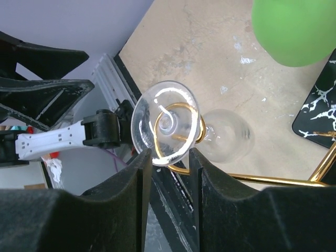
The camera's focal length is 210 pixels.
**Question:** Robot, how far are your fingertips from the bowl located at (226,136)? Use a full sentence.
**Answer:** From the end effector fingertips to the bowl located at (226,136) it is 290 mm.

